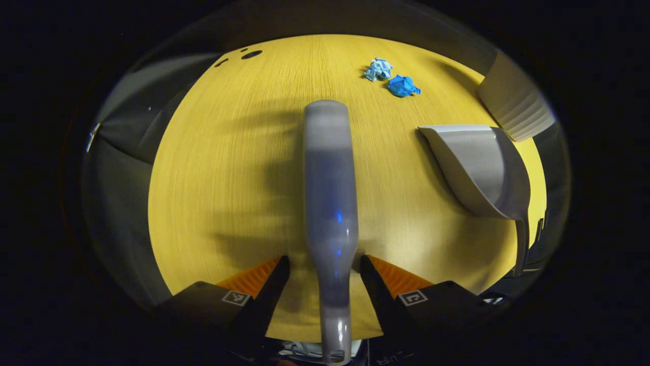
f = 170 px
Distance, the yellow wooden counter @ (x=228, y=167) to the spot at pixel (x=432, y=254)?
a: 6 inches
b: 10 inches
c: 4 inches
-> b
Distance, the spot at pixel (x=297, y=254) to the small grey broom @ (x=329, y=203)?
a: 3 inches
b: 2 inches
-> a
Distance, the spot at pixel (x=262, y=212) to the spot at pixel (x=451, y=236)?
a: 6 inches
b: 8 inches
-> b
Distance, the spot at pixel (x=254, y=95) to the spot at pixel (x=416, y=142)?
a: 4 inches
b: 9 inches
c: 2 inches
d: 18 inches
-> b
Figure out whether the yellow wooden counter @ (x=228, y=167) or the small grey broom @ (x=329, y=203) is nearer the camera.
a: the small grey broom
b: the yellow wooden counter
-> a
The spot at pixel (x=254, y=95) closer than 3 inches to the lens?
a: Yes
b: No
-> b
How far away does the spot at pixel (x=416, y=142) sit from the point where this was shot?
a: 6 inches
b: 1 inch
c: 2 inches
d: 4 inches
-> a
